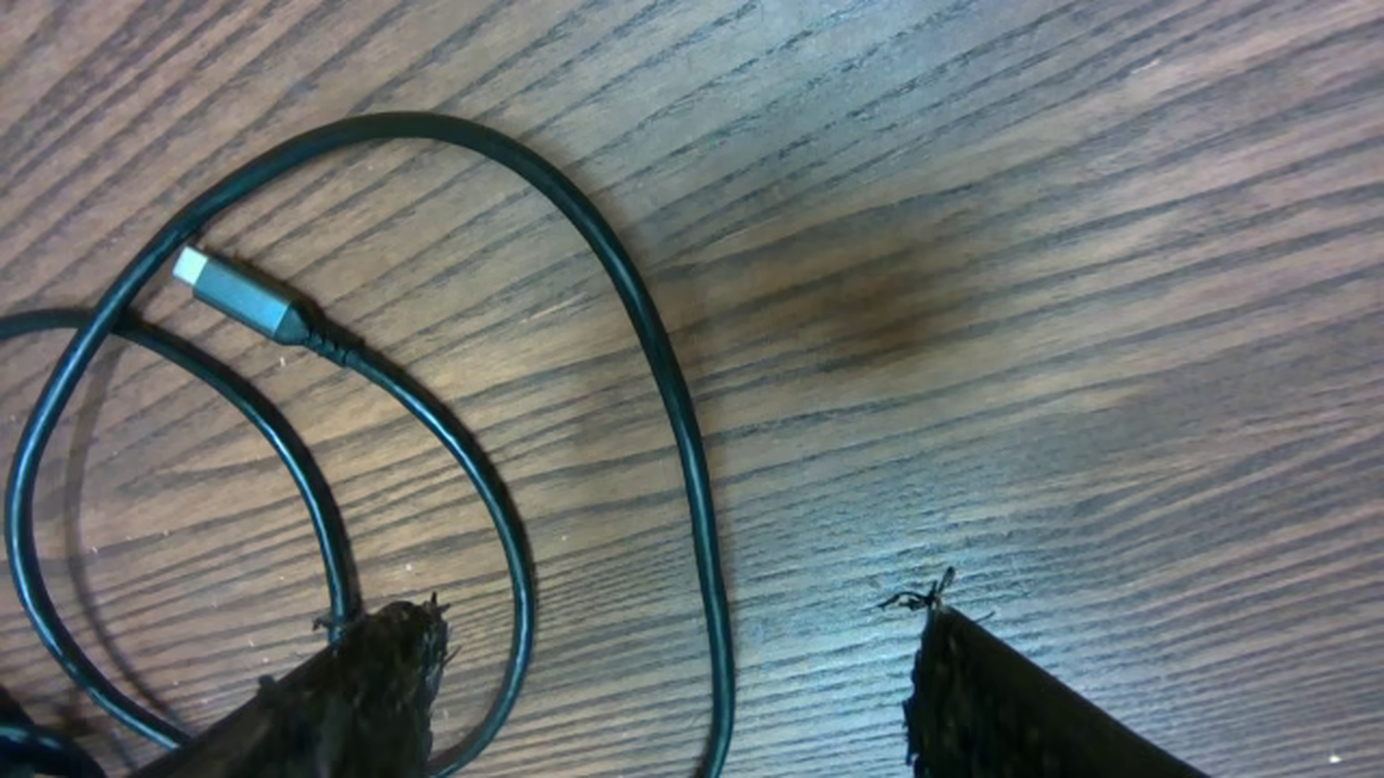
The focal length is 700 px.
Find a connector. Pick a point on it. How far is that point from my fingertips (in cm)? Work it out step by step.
Where the fingertips would meet: at (684, 643), depth ~ 9.5 cm
Connector: at (247, 294), depth ~ 15.1 cm
Forward = object depth - fingertip depth = 15.1 - 9.5 = 5.6 cm
Right of the fingertips ~ -9.5 cm
Down from the fingertips ~ -5.5 cm
Straight-line distance = sqrt(forward**2 + right**2 + down**2) = sqrt(5.6**2 + (-9.5)**2 + (-5.5)**2) = 12.3 cm
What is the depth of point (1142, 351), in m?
0.128
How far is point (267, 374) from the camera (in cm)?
16.1
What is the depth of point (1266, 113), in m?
0.116
